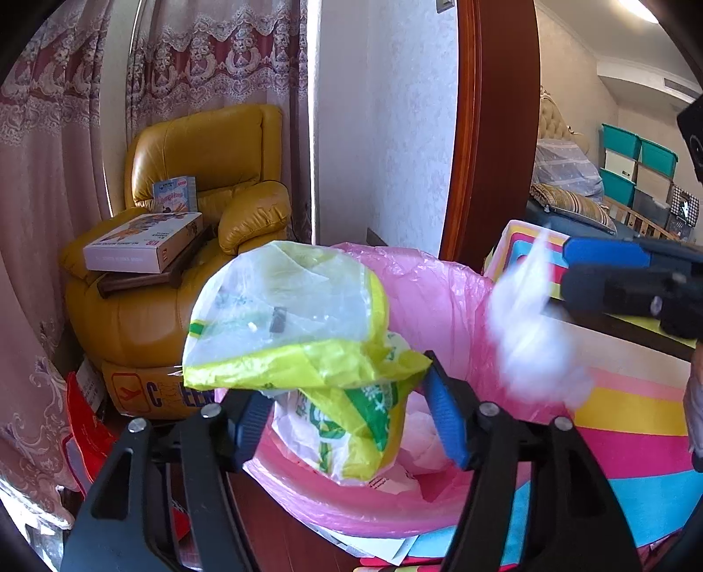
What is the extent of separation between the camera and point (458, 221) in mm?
656

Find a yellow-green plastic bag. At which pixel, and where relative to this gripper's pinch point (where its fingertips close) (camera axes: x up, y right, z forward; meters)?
(298,343), offset (0.019, -0.015, -0.055)

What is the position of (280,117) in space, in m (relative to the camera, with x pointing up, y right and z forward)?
(0.880, -0.356, 1.151)

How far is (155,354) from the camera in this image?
0.617m

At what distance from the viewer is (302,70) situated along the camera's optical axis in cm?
107.3

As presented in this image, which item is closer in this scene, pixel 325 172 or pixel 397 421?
pixel 397 421

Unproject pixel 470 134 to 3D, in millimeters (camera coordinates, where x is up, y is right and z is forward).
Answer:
(373, 288, 530)

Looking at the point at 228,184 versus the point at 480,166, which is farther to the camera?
the point at 228,184

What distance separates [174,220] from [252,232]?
35.0 cm

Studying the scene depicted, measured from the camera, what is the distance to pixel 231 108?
1012 mm

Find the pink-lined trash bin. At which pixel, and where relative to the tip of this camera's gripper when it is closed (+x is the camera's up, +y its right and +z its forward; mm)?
[444, 281], offset (42, 91, 121)

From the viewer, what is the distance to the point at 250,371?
7.4 cm

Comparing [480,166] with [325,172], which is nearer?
[480,166]

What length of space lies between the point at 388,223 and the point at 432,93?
0.600 metres

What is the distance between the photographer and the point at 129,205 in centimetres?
98.5

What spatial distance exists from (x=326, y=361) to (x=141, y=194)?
4.656ft

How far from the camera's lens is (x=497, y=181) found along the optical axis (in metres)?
0.602

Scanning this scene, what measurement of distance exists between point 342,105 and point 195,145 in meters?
0.728

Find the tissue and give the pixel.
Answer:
(532, 334)

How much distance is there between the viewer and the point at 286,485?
89 millimetres
